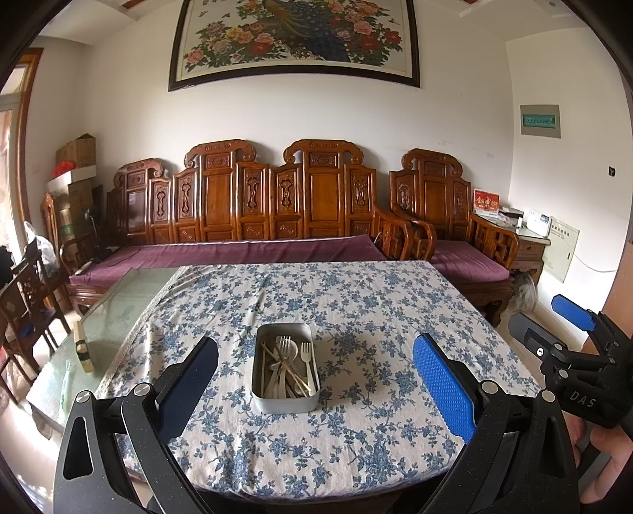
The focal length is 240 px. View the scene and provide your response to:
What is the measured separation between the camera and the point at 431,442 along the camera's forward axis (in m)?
0.315

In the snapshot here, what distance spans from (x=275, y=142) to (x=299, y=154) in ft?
0.597

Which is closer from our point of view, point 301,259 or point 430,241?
point 430,241

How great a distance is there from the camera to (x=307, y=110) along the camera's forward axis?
1362 millimetres

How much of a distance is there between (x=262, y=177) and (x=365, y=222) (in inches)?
29.10

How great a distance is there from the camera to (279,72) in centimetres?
121.2

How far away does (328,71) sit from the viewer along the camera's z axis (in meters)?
1.228

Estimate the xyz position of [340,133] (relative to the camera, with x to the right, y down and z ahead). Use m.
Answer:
(0.159, -0.909, 1.440)

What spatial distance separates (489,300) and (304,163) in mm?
1436

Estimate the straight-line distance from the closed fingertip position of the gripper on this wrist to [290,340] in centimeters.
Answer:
42.0

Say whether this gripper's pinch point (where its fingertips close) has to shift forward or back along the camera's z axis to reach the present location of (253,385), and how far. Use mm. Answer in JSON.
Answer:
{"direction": "forward", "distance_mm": 259}

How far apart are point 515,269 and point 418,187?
92.9 cm

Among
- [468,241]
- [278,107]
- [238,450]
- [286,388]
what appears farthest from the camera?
[468,241]

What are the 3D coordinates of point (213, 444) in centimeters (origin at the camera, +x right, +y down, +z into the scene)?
(-17.9, 30.4, 31.3)

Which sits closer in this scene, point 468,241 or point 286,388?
point 286,388

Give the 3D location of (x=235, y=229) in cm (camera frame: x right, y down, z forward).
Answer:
(-53.5, -26.1, 153.2)

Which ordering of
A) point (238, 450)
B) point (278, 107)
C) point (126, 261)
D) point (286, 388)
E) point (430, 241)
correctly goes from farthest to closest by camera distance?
point (278, 107), point (126, 261), point (430, 241), point (286, 388), point (238, 450)

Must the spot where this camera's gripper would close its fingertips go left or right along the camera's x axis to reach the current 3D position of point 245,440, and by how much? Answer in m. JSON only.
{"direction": "left", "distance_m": 0.122}

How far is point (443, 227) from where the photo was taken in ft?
5.276

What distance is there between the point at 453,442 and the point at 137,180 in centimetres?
217.3

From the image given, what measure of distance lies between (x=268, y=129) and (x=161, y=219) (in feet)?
3.215

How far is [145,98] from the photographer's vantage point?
1.153 metres

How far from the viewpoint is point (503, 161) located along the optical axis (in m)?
1.502

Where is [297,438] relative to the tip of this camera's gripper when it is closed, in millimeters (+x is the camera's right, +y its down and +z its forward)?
(-32, 257, 214)

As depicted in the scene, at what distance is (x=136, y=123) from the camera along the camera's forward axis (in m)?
1.227

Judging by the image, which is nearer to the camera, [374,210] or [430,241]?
[430,241]

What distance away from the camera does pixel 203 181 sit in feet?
4.747
